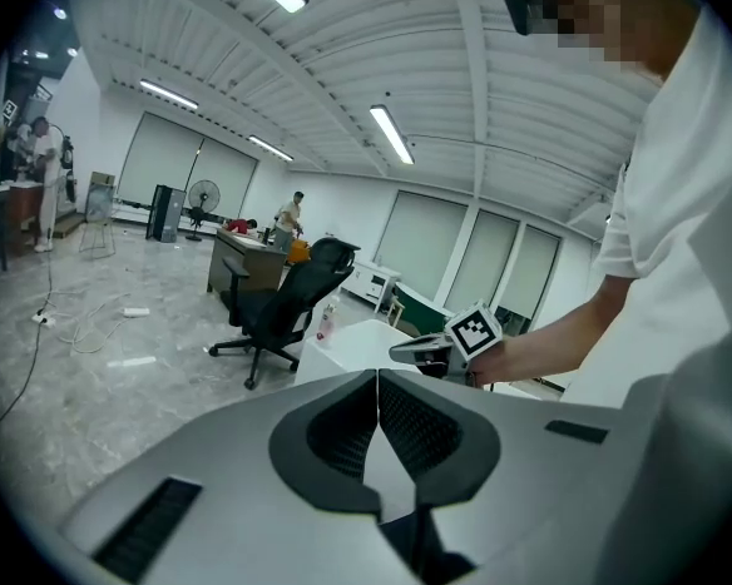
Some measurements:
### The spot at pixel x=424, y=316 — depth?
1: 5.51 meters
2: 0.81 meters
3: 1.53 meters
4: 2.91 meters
4

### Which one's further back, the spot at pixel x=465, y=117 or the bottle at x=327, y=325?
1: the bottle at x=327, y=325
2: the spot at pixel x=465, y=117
2

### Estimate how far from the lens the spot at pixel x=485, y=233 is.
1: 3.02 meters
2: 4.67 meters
1

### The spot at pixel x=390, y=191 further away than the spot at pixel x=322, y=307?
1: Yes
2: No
1

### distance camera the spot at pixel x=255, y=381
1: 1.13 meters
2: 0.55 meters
1

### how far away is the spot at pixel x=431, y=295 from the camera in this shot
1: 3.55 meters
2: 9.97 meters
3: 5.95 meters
1

